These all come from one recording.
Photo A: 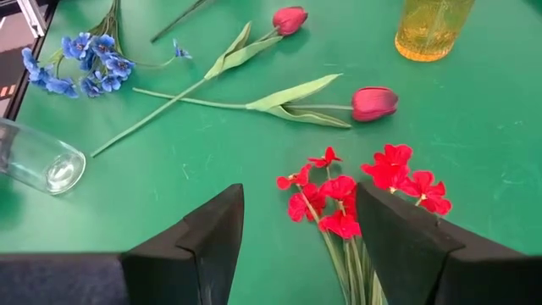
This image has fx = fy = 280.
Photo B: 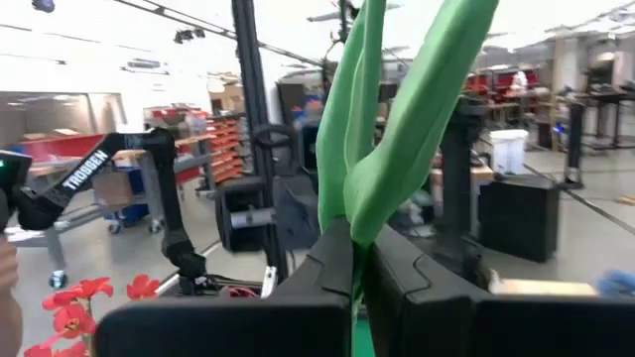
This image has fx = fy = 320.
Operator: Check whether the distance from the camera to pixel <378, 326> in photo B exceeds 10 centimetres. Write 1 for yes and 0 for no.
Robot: 0
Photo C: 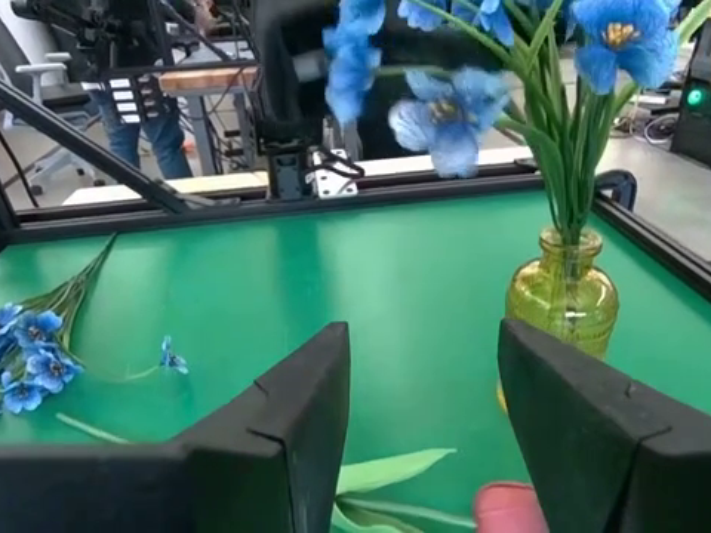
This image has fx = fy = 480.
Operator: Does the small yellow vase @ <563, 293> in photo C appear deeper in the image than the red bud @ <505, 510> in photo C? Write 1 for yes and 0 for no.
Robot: 0
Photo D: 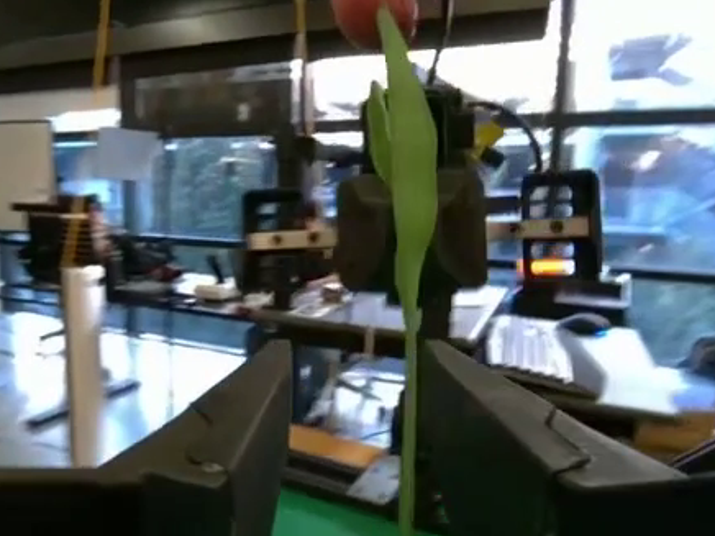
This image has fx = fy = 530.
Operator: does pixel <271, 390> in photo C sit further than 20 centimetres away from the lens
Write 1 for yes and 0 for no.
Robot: 0
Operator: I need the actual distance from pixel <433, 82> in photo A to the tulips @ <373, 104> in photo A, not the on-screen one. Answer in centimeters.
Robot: Straight line: 8.9 centimetres.
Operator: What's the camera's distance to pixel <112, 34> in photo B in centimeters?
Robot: That's 369.2 centimetres.
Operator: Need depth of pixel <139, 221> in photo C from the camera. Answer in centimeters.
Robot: It's 60.7 centimetres away.
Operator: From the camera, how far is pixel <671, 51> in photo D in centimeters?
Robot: Roughly 281.5 centimetres.
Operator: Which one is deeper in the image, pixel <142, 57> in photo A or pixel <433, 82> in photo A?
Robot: It would be pixel <142, 57> in photo A.
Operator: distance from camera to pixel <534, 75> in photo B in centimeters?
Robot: Its depth is about 461.6 centimetres.
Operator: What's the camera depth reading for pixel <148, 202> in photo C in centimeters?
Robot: Somewhere near 64.9 centimetres.
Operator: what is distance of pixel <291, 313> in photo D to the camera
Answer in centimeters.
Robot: Roughly 111.8 centimetres from the viewpoint.
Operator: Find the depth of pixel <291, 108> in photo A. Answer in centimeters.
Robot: Estimated at 30.4 centimetres.
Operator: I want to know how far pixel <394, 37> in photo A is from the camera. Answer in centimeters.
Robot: That's 33.9 centimetres.
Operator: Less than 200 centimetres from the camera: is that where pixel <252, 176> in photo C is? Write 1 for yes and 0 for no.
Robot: 1
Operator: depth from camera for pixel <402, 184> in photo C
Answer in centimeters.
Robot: Approximately 67.2 centimetres.
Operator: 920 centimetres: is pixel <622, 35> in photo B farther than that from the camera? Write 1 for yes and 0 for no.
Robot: 0
